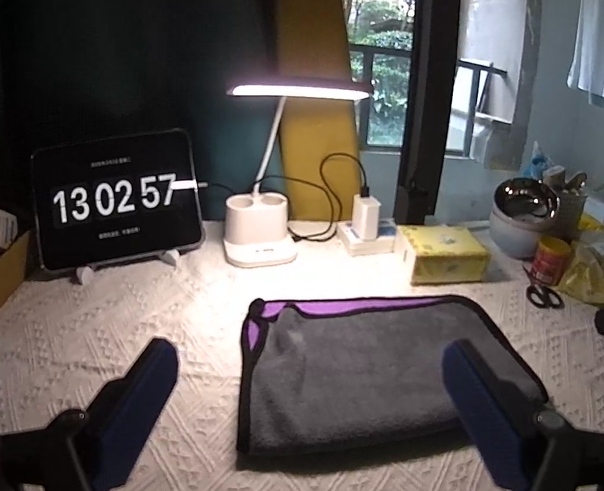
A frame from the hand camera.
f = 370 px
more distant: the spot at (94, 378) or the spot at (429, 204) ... the spot at (429, 204)
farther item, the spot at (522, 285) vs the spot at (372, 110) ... the spot at (372, 110)
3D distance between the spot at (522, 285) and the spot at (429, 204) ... 12 inches
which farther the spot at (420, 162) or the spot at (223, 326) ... the spot at (420, 162)
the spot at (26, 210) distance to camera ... 17 inches
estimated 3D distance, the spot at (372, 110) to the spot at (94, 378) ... 98 inches
